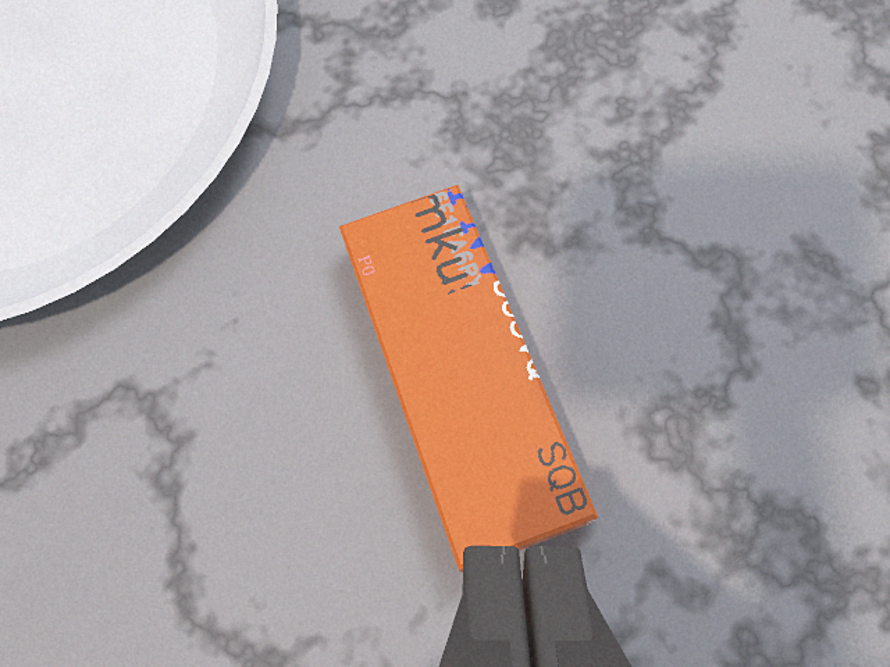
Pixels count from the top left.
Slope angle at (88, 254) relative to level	31°
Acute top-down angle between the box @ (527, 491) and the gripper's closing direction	70°
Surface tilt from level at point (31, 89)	0°
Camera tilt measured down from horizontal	70°
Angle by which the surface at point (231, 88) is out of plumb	59°
